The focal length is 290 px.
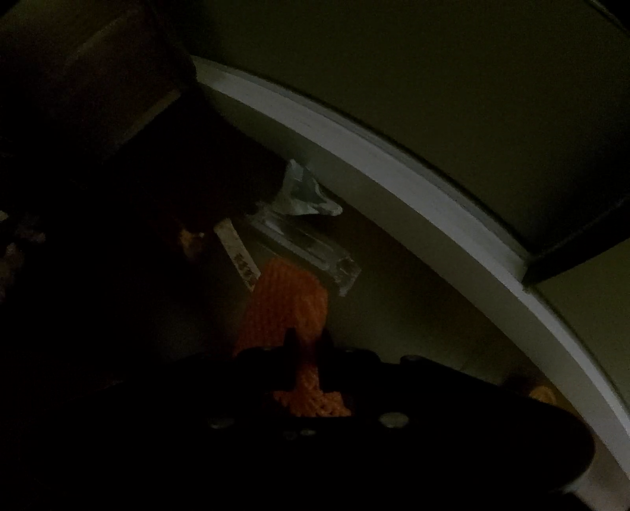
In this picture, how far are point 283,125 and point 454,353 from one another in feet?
1.19

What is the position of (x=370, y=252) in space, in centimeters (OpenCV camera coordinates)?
(8.1, -1.3, 38.1)

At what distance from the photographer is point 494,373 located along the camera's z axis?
310 mm

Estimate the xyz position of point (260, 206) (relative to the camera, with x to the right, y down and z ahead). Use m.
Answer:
(-0.072, -0.081, 0.414)

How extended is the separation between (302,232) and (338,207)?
0.201ft

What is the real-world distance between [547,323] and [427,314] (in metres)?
0.16

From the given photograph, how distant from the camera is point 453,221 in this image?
27.9cm

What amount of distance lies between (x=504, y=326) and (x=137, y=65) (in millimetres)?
586

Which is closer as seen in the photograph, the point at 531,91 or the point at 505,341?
the point at 531,91

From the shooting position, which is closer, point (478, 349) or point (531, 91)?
point (531, 91)

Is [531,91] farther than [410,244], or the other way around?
[410,244]

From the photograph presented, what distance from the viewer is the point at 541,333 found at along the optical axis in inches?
9.54

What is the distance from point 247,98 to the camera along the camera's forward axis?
355 millimetres

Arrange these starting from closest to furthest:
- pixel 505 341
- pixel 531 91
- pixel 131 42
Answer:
pixel 531 91
pixel 131 42
pixel 505 341

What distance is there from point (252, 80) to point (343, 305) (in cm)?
34.7

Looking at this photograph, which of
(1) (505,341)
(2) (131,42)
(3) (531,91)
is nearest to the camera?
(3) (531,91)

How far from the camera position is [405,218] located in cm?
31.7

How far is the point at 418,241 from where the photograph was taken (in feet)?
1.09

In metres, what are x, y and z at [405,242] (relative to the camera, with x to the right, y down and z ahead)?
(0.124, -0.025, 0.362)

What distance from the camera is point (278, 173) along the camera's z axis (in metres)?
0.43

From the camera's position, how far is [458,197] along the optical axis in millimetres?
281

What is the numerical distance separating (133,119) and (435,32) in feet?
1.29

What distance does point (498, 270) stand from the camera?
0.26 metres
